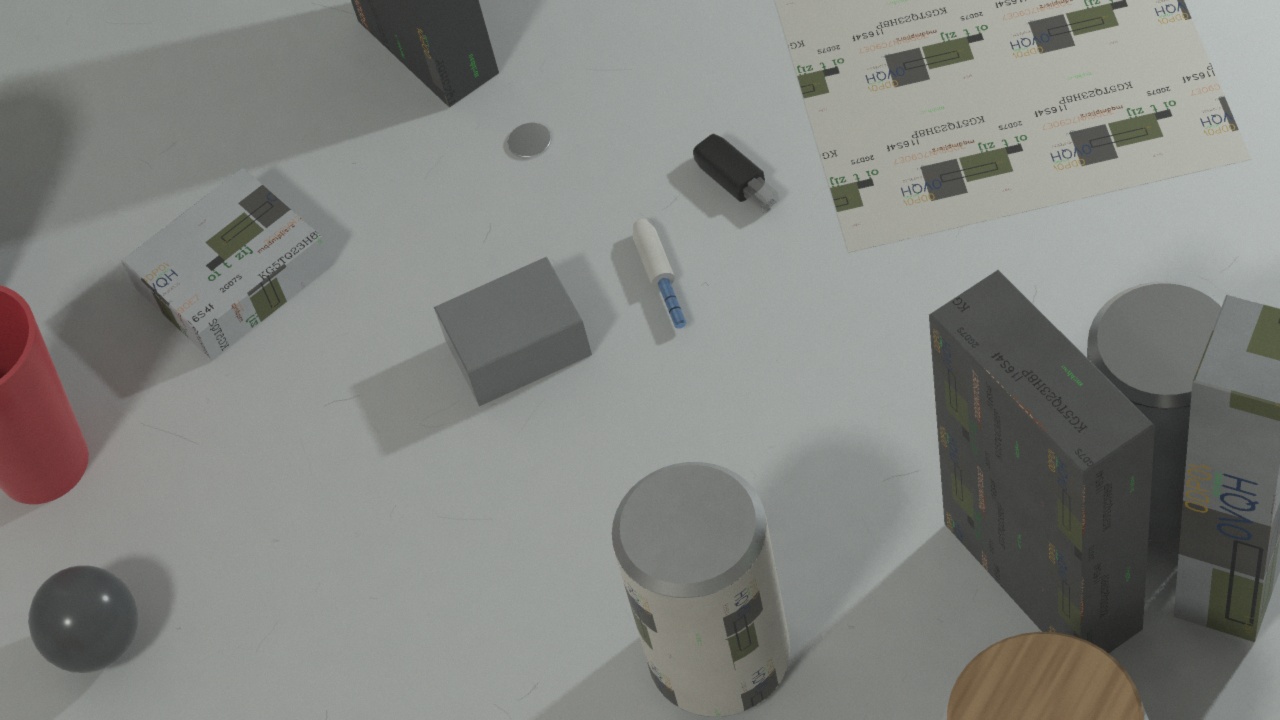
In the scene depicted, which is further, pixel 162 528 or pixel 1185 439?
pixel 162 528

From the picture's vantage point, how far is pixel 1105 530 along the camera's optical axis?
3.379 feet

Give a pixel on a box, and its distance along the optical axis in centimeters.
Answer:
(227, 263), 128.9 centimeters

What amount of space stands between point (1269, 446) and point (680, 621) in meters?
0.254

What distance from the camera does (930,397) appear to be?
47.86 inches

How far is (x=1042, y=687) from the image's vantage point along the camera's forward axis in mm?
1000

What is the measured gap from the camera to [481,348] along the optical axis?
1.230 m

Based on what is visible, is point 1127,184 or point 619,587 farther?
point 1127,184

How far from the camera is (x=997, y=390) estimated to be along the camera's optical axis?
3.319 ft

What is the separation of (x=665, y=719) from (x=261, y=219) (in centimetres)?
35.6

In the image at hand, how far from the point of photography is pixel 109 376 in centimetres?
129.2

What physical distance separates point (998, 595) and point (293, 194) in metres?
0.448

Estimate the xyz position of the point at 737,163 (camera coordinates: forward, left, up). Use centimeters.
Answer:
(129.5, -5.1, 10.2)

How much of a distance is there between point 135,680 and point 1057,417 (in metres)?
0.469

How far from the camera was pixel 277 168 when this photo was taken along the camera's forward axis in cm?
135.6

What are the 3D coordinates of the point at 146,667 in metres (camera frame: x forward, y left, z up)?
(1.192, 0.236, -0.147)

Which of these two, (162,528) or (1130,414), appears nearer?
(1130,414)

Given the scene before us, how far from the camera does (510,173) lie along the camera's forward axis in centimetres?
133.1
